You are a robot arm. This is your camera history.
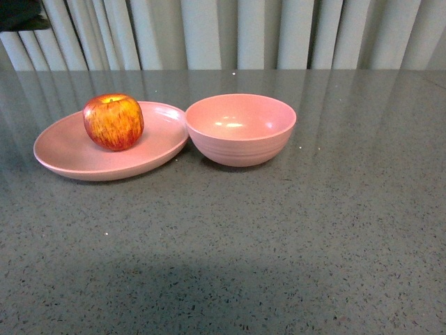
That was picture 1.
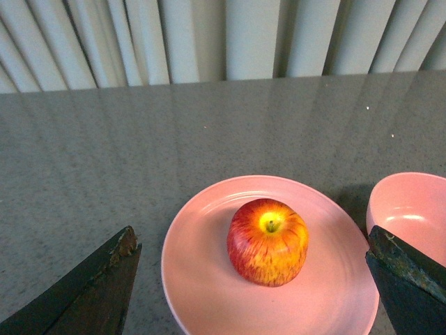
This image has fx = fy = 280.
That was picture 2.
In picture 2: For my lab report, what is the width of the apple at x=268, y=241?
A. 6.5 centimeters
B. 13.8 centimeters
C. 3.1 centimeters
A
